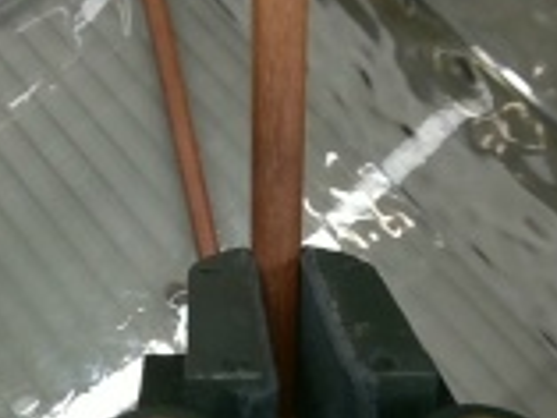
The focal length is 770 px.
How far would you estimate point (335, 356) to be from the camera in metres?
0.080

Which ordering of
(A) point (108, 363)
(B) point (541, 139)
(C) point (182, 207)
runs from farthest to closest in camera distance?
(C) point (182, 207) > (A) point (108, 363) > (B) point (541, 139)

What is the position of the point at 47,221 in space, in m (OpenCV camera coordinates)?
(-0.071, 0.004, 0.233)

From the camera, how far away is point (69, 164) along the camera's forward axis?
9.49 inches

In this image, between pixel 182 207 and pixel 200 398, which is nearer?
pixel 200 398

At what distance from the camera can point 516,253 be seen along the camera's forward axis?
21.3 centimetres

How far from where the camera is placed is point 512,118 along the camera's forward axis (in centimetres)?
18.2

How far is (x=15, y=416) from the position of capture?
8.19 inches

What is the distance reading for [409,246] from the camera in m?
0.237

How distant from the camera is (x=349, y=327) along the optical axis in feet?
0.267

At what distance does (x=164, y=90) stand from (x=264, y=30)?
16.4 centimetres

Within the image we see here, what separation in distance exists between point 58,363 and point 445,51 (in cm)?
13.3

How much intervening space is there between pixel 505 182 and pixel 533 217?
11 millimetres

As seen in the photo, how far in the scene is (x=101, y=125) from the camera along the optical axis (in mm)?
247

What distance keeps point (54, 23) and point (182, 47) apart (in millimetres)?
45

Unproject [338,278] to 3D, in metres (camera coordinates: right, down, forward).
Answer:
(0.007, 0.008, 0.092)

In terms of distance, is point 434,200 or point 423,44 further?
point 434,200
